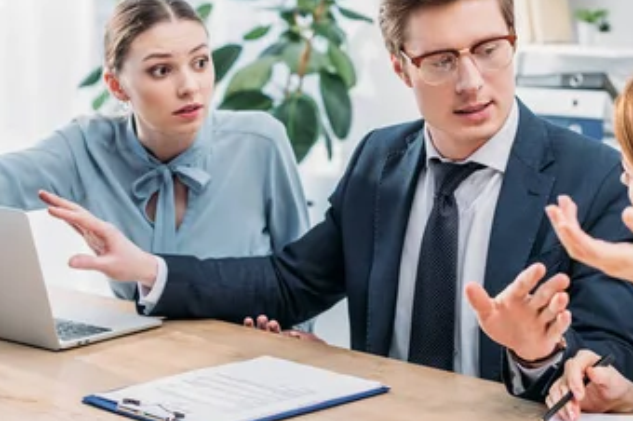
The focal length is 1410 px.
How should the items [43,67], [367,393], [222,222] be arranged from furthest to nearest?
[43,67]
[222,222]
[367,393]

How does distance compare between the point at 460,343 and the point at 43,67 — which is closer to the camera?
the point at 460,343

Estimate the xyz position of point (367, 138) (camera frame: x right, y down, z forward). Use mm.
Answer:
(87, -122, 2386)

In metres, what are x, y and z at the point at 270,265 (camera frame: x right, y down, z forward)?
(-0.08, 0.09, 2.37)

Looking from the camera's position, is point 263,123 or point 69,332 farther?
point 263,123

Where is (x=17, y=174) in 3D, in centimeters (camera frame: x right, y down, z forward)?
(-56, -7, 266)

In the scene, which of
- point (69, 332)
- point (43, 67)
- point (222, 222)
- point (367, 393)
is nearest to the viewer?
point (367, 393)

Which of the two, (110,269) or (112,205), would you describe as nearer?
(110,269)

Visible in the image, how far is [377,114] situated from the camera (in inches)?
175

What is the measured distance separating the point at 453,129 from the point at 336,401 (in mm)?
546

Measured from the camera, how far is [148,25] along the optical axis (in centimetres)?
263

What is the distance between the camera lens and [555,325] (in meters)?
1.73

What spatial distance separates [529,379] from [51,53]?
2460 mm

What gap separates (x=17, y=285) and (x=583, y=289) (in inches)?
32.3

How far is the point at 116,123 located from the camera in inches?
107

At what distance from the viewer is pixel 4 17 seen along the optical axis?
379cm

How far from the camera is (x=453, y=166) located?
2205 millimetres

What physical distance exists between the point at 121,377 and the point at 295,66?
2.22m

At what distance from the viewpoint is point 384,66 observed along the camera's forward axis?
437 cm

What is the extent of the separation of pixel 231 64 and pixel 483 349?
6.92ft

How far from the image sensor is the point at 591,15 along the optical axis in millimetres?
3702

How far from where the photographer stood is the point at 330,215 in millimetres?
2391

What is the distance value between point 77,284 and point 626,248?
2.82 m
